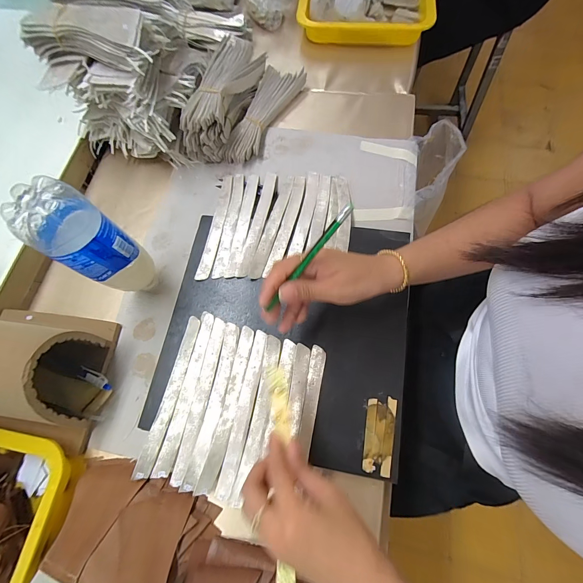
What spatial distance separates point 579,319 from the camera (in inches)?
7.73

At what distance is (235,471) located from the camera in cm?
34.6

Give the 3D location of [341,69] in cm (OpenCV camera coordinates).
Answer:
(9.4, -41.5, 57.1)

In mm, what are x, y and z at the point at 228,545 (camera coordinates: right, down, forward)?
(-69, 280, 337)

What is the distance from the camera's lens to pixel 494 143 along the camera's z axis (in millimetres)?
1388

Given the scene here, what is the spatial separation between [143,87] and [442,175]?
452 mm

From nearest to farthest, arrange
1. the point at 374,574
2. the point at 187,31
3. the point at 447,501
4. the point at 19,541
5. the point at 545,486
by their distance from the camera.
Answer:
1. the point at 545,486
2. the point at 374,574
3. the point at 19,541
4. the point at 447,501
5. the point at 187,31

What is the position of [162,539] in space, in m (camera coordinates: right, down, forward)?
(-0.137, 0.263, 0.324)

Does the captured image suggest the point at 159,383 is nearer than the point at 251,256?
Yes

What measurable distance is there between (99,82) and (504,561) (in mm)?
1470

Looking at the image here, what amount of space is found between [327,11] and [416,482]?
0.818 m

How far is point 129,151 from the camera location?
0.503 meters

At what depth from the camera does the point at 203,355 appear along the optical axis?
1.272ft

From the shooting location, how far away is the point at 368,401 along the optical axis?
360 mm

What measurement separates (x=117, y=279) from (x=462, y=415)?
448 mm

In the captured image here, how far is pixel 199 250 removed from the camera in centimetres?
43.7

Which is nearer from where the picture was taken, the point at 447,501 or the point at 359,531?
the point at 359,531

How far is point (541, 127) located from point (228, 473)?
1818mm

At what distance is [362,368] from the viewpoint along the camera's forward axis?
37.4 centimetres

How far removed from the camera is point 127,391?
0.403m

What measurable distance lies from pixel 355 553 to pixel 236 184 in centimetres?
47.1

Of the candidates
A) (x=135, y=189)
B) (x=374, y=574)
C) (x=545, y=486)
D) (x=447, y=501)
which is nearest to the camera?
(x=545, y=486)
